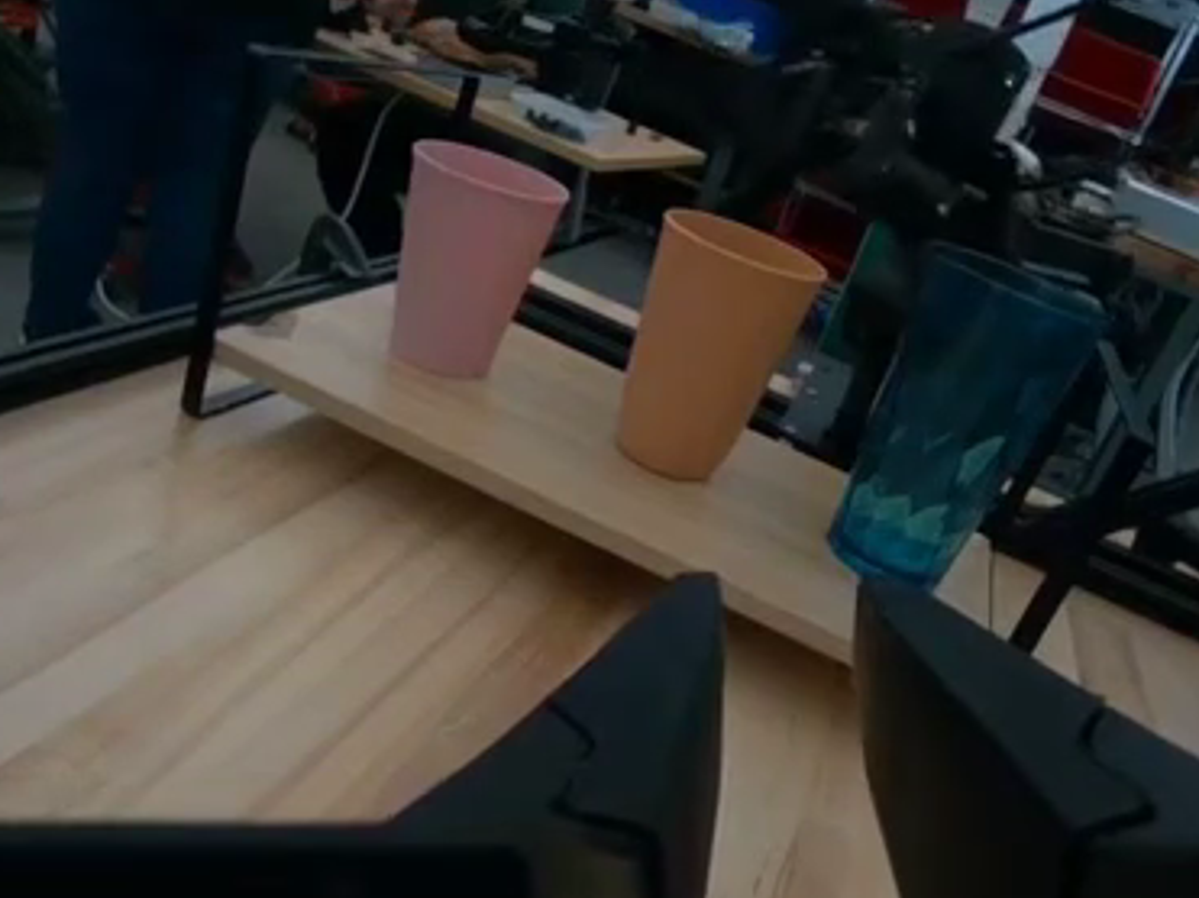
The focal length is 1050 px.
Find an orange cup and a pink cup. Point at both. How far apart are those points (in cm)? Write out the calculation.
Orange cup: pixel (735, 279), depth ≈ 48.8 cm
Pink cup: pixel (483, 198), depth ≈ 50.9 cm
Offset in the image plane ≈ 12.9 cm
Depth offset = 50.9 - 48.8 = 2.1 cm
Total distance = √(offset in the image plane² + depth offset²) = √(12.9² + 2.1²) = 13.1 cm
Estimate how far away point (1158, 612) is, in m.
0.75
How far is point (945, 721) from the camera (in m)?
0.08
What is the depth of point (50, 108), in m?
2.99
